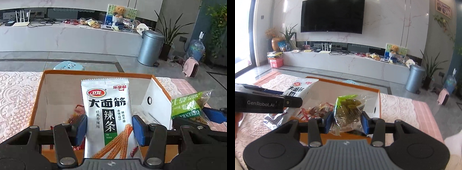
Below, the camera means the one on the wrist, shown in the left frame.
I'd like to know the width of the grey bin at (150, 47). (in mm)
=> 235
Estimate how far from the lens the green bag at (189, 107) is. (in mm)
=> 164
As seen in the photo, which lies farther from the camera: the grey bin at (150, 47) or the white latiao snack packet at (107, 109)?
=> grey bin
